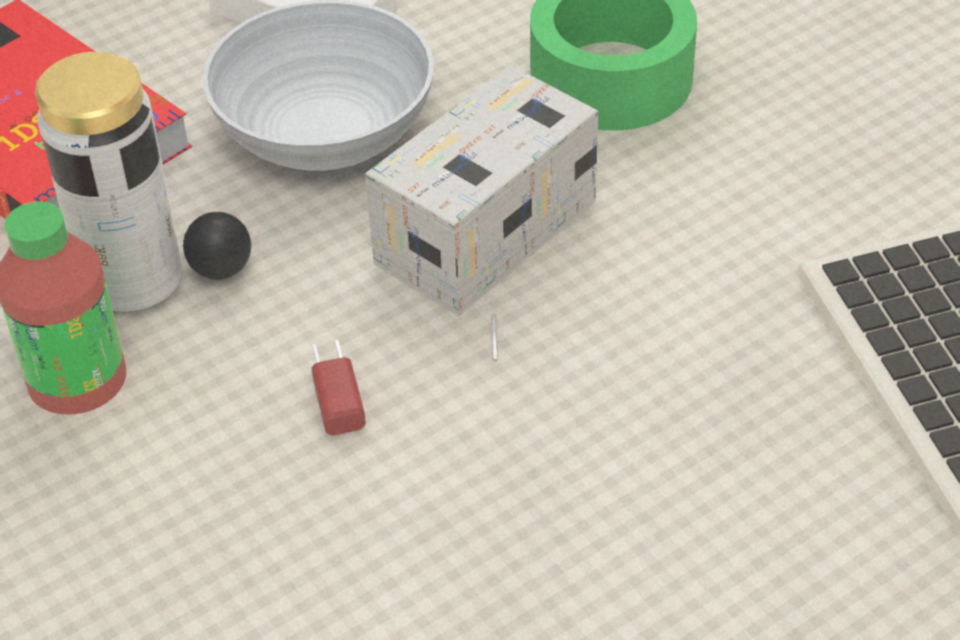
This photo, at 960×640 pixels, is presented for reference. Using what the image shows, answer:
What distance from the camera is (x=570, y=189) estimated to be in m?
1.08

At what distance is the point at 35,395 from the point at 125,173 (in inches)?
5.26

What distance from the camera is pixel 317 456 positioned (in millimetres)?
986

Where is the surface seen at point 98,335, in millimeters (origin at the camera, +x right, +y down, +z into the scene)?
(-204, 8, 983)

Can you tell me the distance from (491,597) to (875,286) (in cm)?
29.5

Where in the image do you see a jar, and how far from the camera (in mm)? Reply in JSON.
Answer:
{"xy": [110, 174], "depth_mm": 982}

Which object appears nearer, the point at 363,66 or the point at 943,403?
the point at 943,403

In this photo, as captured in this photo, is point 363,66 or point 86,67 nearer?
point 86,67

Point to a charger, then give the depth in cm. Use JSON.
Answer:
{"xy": [338, 394], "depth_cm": 99.1}

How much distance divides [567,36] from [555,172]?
0.18 m

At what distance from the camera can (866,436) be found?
0.98 m

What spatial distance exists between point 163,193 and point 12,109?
18.3 centimetres

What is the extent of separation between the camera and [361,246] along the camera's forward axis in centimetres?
109.7

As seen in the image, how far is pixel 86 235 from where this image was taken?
1016 mm

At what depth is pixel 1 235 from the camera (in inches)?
43.77

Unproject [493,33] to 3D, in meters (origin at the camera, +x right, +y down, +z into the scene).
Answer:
(0.009, -0.193, 1.237)

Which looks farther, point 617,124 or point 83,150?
point 617,124

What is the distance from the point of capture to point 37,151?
1122 mm

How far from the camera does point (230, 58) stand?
45.85 inches
